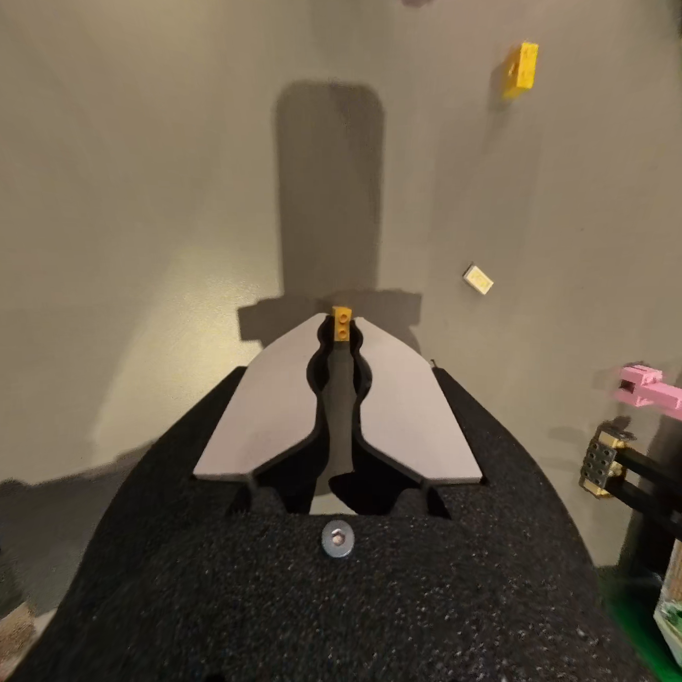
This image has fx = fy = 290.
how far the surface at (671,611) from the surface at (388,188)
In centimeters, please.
37.8 cm

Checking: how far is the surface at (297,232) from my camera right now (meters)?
0.136 m

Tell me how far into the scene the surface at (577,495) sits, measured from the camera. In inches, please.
9.1 in

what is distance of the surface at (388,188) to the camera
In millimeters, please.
139 mm

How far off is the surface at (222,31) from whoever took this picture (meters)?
0.111 m

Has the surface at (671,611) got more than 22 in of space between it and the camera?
No

